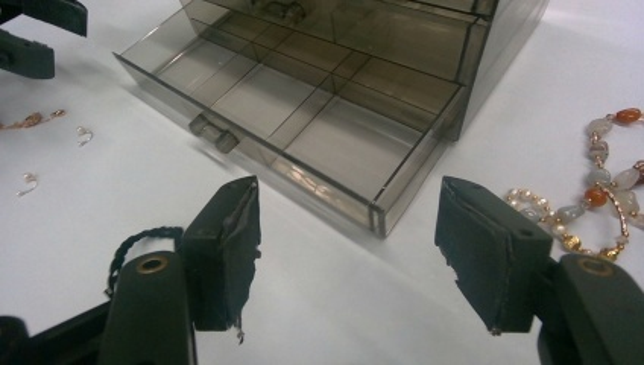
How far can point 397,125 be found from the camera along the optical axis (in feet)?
0.645

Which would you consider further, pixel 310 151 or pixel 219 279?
pixel 310 151

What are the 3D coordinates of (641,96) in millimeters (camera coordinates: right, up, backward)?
(175, 46, -180)

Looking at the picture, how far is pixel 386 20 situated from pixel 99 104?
0.226 meters

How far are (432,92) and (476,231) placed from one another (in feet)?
0.361

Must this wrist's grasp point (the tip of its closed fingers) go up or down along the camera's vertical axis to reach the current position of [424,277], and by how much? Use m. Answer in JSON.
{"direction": "down", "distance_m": 0.036}

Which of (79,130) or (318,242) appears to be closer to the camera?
(318,242)

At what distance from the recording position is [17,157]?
0.769ft

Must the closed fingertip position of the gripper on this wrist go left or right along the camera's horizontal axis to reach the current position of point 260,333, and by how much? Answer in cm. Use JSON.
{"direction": "left", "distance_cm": 3.6}

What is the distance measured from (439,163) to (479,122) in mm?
37

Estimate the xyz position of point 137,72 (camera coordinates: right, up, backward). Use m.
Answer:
(-0.127, 0.076, -0.227)

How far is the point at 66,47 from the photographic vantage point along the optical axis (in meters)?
0.310

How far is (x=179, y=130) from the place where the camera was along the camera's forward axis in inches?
8.83

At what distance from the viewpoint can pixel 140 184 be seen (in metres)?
0.203

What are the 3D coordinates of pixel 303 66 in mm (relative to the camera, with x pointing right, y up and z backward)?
(-12, 77, -219)

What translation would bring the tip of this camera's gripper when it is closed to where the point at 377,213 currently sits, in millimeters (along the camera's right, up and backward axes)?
(14, -7, -24)

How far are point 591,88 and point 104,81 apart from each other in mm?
346

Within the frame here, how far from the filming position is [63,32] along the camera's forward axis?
0.326 metres

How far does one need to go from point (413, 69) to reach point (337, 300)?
11.7cm

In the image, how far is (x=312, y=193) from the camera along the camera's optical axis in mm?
180

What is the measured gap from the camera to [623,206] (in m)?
0.144

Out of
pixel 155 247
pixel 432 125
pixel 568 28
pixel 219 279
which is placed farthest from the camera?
pixel 568 28

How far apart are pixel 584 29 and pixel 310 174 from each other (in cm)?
21.2

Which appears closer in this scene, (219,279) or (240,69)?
(219,279)

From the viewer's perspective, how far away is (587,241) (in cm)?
14.2

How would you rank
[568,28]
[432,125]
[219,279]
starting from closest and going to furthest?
[219,279], [432,125], [568,28]

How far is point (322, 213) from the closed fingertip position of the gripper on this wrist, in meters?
0.061
